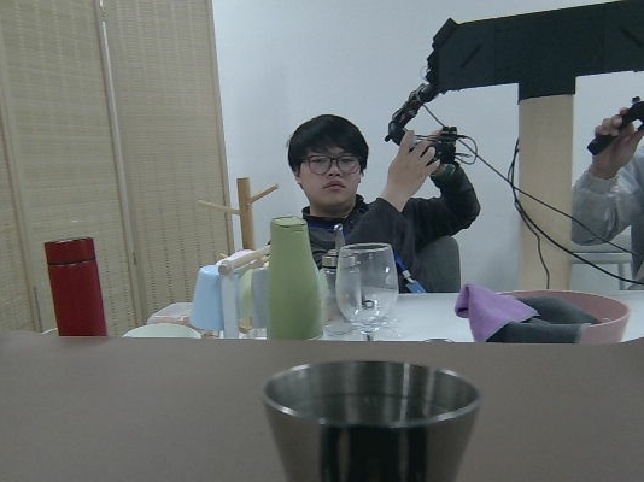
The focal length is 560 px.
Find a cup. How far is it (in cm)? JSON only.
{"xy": [368, 464], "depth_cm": 13.6}
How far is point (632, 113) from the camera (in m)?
1.081
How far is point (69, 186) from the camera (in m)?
1.665
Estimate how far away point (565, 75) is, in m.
1.030
